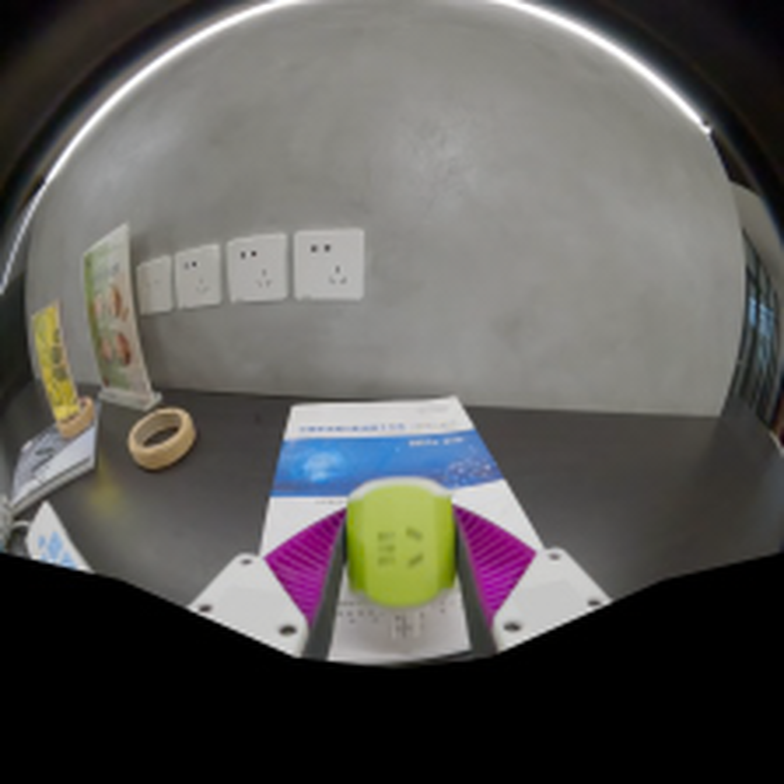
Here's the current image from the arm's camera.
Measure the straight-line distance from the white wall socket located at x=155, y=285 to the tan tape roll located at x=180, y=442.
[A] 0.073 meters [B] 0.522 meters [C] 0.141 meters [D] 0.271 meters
[D] 0.271 meters

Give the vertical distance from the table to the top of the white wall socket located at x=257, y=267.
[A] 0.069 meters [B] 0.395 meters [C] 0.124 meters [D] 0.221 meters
[D] 0.221 meters

